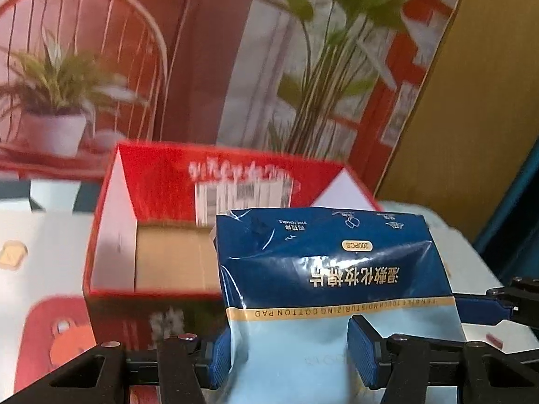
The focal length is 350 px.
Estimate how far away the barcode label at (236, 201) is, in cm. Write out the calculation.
Real size ≈ 13.0 cm
Edge pixels: (195, 203), (289, 199)
Size in the image = sqrt((289 - 195)^2 + (203 - 199)^2) = 94 px
Depth = focal length * real size / size in the image = 350 * 13.0 / 94 = 48.4 cm
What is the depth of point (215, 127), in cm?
65.0
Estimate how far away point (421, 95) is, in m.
0.678
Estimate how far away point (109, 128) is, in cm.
55.2
